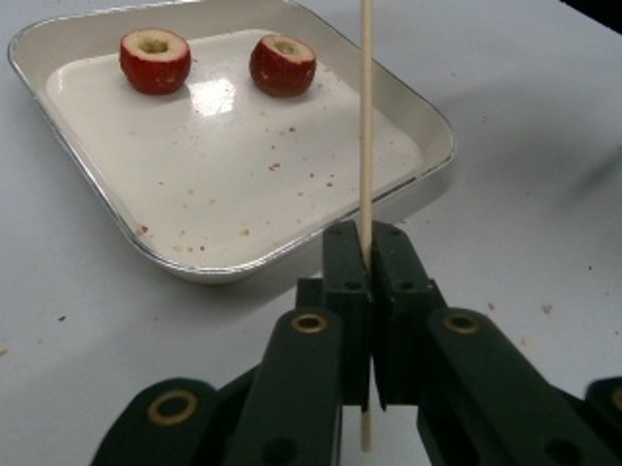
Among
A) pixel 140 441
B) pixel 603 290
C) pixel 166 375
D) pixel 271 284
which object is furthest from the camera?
pixel 603 290

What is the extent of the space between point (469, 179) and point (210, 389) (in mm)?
178

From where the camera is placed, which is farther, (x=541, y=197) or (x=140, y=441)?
(x=541, y=197)

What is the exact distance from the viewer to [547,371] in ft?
0.481

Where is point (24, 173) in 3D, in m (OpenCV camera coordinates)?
(-0.103, -0.021, 0.152)

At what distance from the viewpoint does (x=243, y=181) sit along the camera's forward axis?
0.552 ft

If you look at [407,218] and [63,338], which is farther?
[407,218]

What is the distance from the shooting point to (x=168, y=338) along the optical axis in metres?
0.127

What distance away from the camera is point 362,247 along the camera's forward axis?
9.1 centimetres

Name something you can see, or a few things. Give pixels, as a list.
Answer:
- thin wooden skewer [366,125]
- tray [197,266]

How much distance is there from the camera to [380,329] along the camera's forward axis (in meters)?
0.079

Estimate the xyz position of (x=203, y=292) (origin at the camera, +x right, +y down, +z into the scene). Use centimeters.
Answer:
(-3.5, 1.9, 13.8)

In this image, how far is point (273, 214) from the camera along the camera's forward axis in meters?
0.161

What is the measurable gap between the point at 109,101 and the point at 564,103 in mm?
273

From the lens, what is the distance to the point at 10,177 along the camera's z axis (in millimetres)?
150

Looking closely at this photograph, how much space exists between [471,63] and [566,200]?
0.407 feet

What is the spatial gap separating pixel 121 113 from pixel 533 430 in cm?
18.2

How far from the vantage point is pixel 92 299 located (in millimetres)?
129
